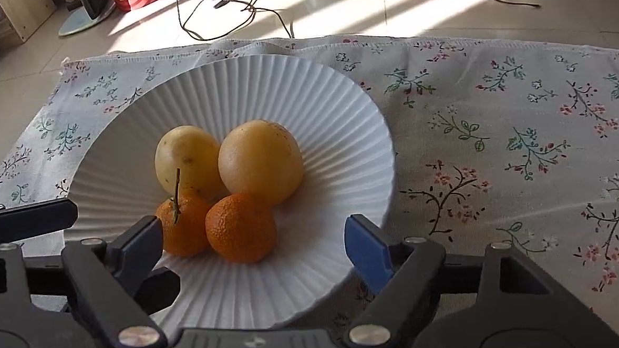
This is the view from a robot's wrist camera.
Where along the depth axis is the plain tangerine located at column 240, row 229, counting from the camera?
14.6cm.
What's the plain tangerine located at column 240, row 229's width?
2.8cm.
Depth to the stemmed tangerine located at column 181, row 226, please.
15.9cm.
closest to cam between the white ribbed plate and the flowered cloth?
The flowered cloth.
